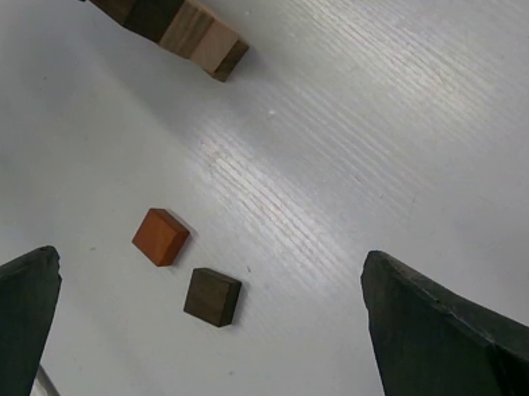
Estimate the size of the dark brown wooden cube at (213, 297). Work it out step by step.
Physical span ≈ 3.3 cm
Edge pixels: (188, 291), (236, 304)
Apparent span = sqrt((236 - 188)^2 + (304 - 291)^2) = 50 px
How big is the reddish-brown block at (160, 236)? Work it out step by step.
Physical span ≈ 3.2 cm
Edge pixels: (148, 257), (172, 217)
Apparent span = sqrt((172 - 148)^2 + (257 - 217)^2) = 47 px
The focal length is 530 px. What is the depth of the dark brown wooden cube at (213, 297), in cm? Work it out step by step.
Depth = focal length * physical span / apparent span = 530 * 3.3 / 50 = 35.0 cm
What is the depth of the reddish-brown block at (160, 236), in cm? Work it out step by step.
Depth = focal length * physical span / apparent span = 530 * 3.2 / 47 = 36.1 cm
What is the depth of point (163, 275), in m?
0.373
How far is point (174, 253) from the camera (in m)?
0.363
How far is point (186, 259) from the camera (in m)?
0.363
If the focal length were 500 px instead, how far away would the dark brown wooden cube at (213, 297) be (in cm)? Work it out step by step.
Depth = focal length * physical span / apparent span = 500 * 3.3 / 50 = 33.0 cm
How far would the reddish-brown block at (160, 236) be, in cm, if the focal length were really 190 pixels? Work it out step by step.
Depth = focal length * physical span / apparent span = 190 * 3.2 / 47 = 12.9 cm
